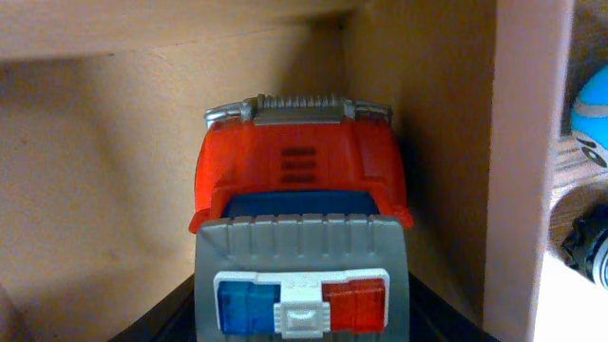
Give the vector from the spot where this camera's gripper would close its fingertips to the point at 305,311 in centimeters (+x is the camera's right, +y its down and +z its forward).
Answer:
(0.1, -0.6, -3.4)

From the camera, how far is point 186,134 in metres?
0.136

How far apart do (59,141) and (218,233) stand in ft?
0.362

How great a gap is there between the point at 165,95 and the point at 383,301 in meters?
0.116

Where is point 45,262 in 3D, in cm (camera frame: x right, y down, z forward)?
(-12.3, 4.3, 14.5)

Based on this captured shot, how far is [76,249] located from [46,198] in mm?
28

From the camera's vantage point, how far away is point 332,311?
63 millimetres

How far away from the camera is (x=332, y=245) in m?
0.065

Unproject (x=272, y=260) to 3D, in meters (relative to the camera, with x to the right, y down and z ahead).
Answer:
(-0.007, 0.018, 0.064)

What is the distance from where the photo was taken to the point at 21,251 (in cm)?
14.2

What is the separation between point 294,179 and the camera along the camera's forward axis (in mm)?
76

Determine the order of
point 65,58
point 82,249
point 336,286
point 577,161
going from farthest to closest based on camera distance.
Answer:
1. point 577,161
2. point 82,249
3. point 65,58
4. point 336,286

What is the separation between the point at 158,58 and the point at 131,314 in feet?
0.428

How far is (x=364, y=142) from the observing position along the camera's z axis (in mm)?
80

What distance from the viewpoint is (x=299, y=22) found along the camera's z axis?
5.07 inches

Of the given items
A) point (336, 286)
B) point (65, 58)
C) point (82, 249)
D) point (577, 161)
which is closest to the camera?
point (336, 286)

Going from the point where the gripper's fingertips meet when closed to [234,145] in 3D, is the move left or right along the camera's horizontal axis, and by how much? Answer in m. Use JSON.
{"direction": "left", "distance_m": 0.017}

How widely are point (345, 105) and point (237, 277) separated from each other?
0.051 metres

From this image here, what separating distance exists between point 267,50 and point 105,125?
0.076 metres

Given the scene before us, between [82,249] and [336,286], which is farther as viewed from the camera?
[82,249]

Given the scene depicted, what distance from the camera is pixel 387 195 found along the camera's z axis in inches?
2.95

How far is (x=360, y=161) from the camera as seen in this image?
0.078 meters

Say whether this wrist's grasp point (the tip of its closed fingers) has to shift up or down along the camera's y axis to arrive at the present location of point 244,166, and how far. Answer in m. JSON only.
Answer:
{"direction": "up", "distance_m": 0.035}

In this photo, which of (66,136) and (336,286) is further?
(66,136)

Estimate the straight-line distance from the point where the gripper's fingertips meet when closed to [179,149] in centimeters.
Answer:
8.2

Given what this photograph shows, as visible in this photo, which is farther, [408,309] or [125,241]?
[125,241]

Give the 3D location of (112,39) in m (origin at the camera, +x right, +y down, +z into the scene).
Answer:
(-0.072, -0.050, 0.115)
